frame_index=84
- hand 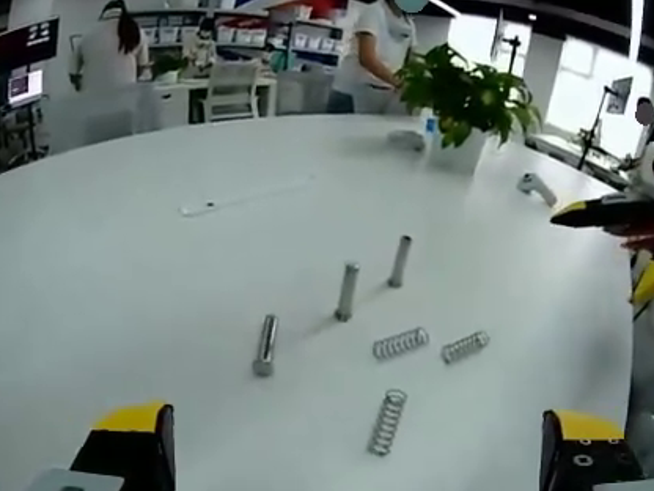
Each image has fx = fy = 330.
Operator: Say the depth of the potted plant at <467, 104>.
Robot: Roughly 71.0 cm.
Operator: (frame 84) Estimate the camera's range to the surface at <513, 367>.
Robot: Roughly 26.0 cm.
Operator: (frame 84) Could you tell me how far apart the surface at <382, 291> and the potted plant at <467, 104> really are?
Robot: Roughly 60.8 cm.
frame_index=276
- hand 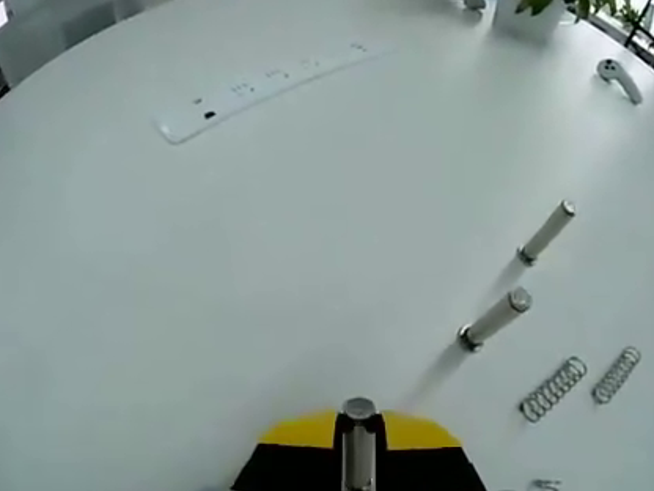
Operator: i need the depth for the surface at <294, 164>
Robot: Roughly 24.7 cm.
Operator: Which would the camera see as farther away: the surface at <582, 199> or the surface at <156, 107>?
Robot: The surface at <156, 107>.
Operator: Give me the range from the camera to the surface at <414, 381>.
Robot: Roughly 16.1 cm.
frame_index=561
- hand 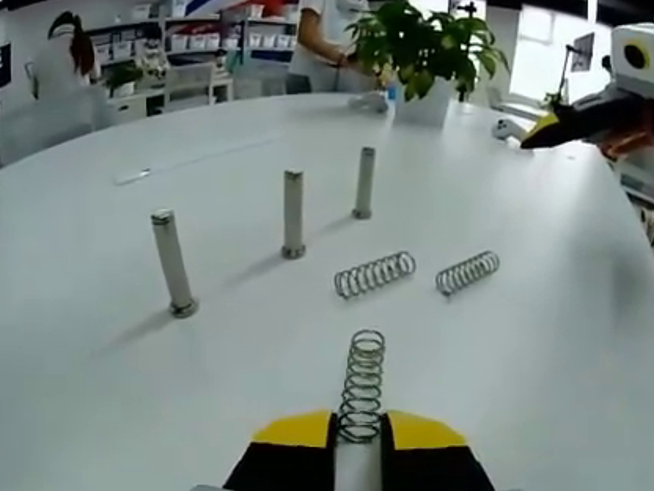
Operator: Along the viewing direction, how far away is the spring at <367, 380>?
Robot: Roughly 13.7 cm.
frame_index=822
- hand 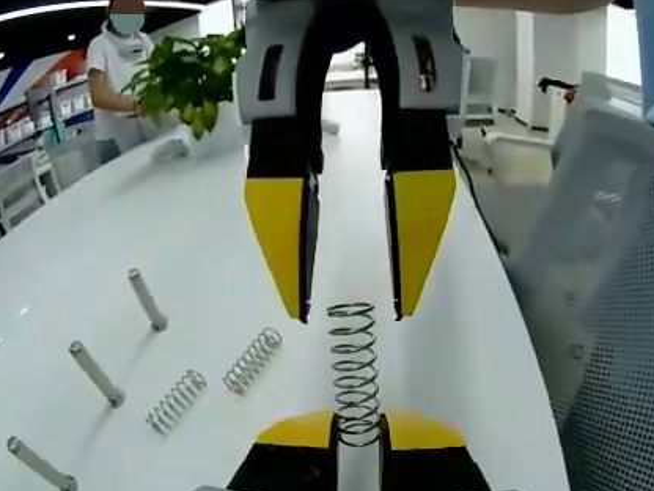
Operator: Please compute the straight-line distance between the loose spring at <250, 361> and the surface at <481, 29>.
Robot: Roughly 520.0 cm.
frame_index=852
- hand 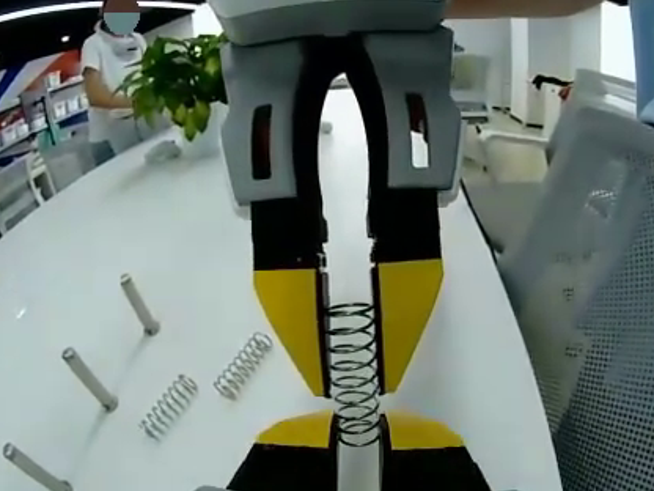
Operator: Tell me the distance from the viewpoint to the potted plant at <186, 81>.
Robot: Roughly 62.6 cm.
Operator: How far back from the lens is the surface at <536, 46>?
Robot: Roughly 308.8 cm.
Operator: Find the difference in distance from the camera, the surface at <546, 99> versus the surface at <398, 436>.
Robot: Roughly 270.0 cm.
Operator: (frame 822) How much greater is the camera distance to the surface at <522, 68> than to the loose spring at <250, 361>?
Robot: Roughly 324.0 cm.
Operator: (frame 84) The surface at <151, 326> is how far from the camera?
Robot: Roughly 26.4 cm.
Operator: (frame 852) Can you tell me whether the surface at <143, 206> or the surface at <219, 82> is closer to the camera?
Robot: The surface at <143, 206>.
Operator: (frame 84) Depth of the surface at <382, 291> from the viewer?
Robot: Roughly 34.4 cm.
